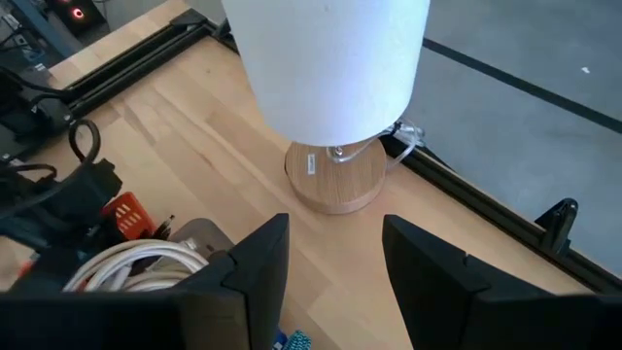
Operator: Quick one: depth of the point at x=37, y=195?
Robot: 0.293 meters
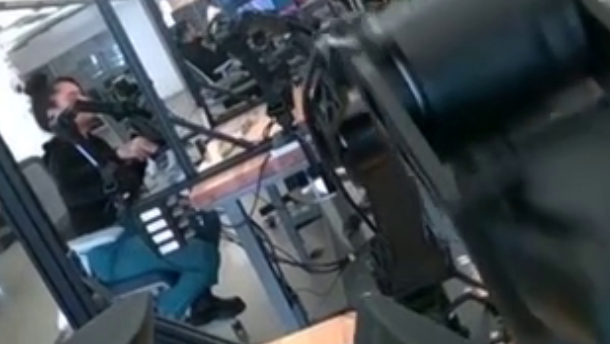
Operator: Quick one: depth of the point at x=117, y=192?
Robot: 2.203 meters
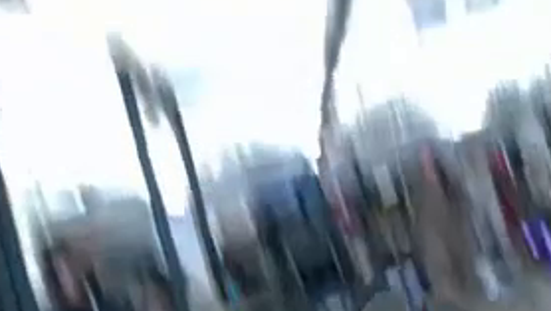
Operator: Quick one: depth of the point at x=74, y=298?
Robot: 2.520 meters
